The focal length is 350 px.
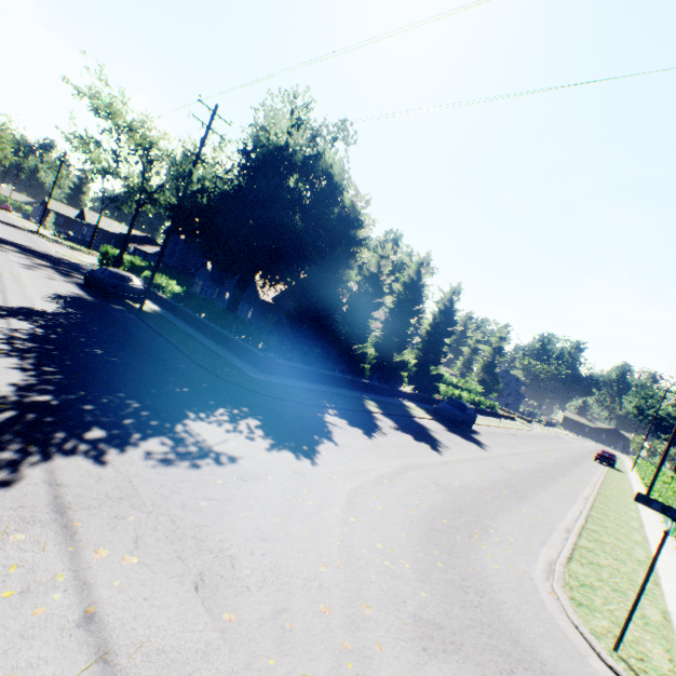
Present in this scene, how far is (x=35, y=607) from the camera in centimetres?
298

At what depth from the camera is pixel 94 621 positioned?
120 inches

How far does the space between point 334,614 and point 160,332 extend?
1467cm

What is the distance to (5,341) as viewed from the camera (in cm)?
828

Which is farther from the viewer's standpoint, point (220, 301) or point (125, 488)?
point (220, 301)

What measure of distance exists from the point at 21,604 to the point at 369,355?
1933 cm

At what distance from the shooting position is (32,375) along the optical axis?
7.13 m

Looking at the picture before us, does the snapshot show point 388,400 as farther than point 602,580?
Yes

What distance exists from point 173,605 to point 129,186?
71019 millimetres

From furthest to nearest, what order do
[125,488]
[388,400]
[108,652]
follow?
1. [388,400]
2. [125,488]
3. [108,652]

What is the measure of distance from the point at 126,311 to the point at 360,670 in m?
19.1

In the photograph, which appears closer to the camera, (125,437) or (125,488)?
(125,488)

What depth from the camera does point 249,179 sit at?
17080 millimetres

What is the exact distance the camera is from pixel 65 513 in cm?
408

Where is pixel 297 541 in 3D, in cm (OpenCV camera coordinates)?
(-62, 310, 523)

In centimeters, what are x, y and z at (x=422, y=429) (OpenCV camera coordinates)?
(447, 482, 1817)

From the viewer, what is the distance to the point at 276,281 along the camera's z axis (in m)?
22.2

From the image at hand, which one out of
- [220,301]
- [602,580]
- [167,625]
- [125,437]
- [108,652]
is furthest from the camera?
[220,301]

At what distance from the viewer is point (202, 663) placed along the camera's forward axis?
3065 millimetres

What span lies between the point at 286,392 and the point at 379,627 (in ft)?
33.2

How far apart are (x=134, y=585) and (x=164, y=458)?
8.91 ft

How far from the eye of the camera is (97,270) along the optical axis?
816 inches

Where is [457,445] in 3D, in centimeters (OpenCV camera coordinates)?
(605, 545, 1747)
